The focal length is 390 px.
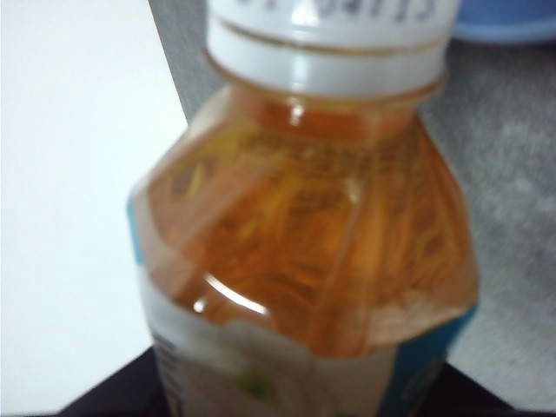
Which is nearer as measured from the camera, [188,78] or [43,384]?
[188,78]

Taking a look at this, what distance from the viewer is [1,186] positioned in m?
0.49

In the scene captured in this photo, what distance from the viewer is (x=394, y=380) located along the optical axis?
0.263ft

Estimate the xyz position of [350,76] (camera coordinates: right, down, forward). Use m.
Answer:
(0.052, -0.105, 0.314)

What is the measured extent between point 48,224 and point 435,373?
0.59 meters

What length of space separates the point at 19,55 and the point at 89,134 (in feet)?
0.39

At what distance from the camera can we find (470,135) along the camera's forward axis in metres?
0.22

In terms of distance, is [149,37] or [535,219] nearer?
[535,219]

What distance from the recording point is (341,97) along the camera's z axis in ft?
1.06

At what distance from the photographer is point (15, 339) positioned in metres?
0.59

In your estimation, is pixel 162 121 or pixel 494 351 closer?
pixel 494 351

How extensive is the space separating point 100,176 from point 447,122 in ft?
1.59

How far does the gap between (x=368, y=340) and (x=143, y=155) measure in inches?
22.05

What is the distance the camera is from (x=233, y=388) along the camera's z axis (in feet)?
0.37

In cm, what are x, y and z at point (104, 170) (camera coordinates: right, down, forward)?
(-25.3, -5.4, 55.8)

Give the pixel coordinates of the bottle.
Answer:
(321, 252)

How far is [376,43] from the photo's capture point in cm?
29.5

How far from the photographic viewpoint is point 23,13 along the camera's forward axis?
0.42 m
